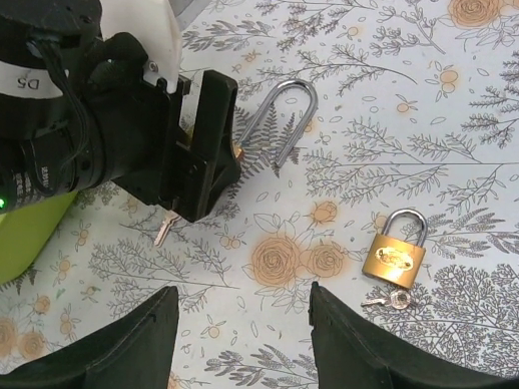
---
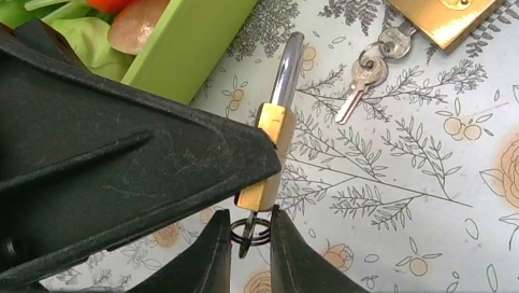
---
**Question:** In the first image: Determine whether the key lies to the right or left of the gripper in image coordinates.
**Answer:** left

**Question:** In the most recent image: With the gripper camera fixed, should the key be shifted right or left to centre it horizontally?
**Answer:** left

